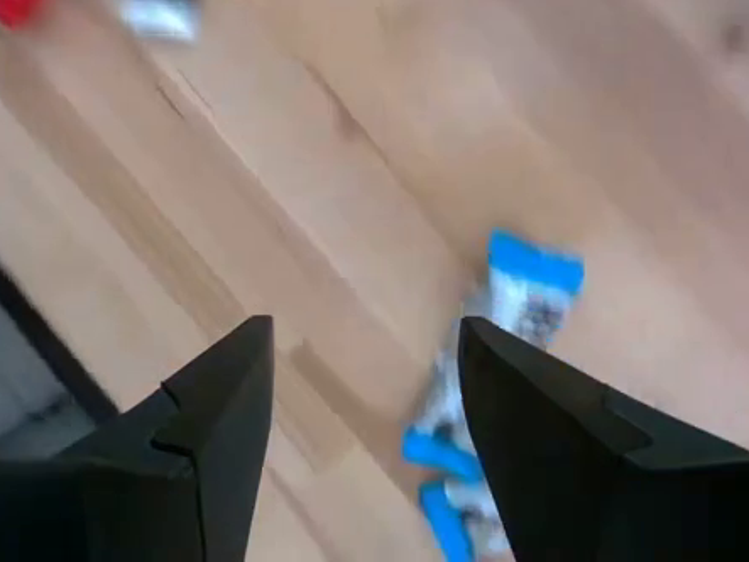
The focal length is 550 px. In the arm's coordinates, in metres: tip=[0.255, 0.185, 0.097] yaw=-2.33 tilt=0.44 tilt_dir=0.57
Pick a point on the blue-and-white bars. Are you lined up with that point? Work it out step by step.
Blue-and-white bars: at (516, 315)
Going straight down, the gripper lands at: (474, 241)
Gap right in the picture ≈ 0.018 m
Gap up in the picture ≈ -0.020 m
Picture right, in the arm's axes = (cos(yaw), sin(yaw)) = (cos(-2.33), sin(-2.33)) = (-0.688, -0.725)
Picture up, in the arm's axes = (-sin(yaw), cos(yaw)) = (0.725, -0.688)
Move = gap right * picture right + gap up * picture up = 0.018 * (-0.688, -0.725) + (-0.020) * (0.725, -0.688) = (-0.027, 0.001) m
Target = tip + move = (0.255, 0.185) + (-0.027, 0.001) = (0.228, 0.186) m
Length of the move = sqrt((-0.027)^2 + 0.001^2) = 0.027 m
Lined up (within 0.02 m)? 0.027 >= 0.02, so no
